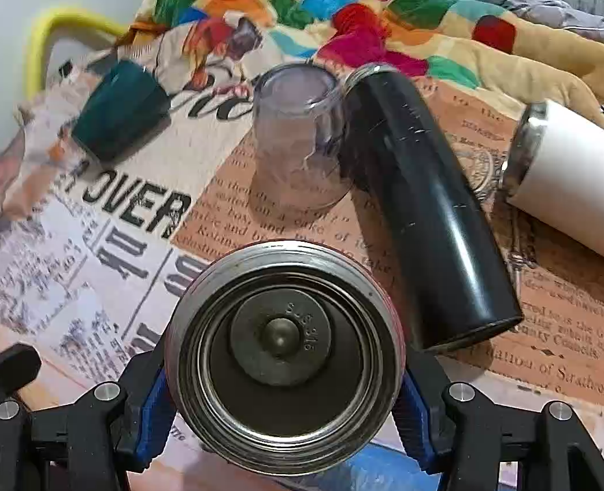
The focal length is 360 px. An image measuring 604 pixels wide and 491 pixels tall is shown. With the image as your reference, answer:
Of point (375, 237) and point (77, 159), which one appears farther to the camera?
point (77, 159)

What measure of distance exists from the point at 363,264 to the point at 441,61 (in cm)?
44.1

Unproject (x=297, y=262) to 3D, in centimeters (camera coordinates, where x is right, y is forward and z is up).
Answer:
(-0.1, 8.5, -0.4)

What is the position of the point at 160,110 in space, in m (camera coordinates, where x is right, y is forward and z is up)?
(-0.135, 0.307, 0.130)

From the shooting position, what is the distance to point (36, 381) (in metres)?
0.202

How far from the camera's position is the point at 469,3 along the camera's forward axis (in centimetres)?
52.7

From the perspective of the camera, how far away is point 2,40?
721mm

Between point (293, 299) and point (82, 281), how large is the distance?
22.8 cm

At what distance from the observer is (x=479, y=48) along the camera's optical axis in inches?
19.17

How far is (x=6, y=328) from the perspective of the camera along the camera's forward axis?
0.225 meters

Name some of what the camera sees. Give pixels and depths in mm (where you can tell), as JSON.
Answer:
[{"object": "white flask", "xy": [591, 187]}, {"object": "black flask", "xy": [423, 209], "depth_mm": 183}]

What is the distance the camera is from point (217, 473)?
0.174 metres

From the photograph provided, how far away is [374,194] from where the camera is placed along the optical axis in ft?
0.731

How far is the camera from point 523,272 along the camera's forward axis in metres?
0.217

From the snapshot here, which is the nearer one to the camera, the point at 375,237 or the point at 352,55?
the point at 375,237

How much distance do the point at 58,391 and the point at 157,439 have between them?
0.197m

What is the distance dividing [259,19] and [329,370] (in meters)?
0.624

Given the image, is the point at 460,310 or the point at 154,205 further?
the point at 154,205
